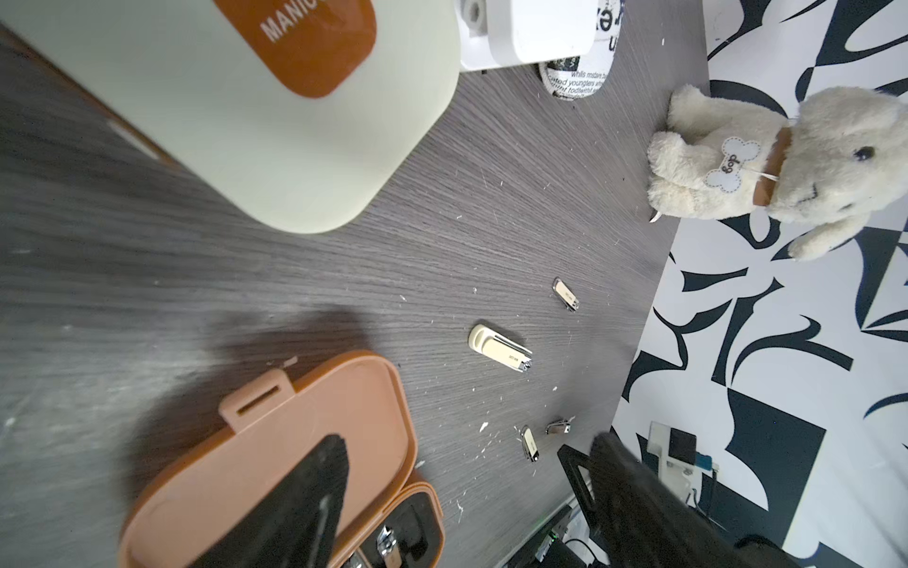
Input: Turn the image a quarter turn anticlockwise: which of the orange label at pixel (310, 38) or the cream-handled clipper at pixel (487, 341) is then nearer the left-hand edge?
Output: the orange label
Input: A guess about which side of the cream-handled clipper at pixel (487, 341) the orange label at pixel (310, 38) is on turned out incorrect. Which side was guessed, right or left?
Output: right
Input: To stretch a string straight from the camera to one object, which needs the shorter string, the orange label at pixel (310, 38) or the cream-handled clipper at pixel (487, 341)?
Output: the orange label
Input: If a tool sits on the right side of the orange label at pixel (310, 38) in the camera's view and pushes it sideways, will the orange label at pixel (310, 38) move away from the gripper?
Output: yes
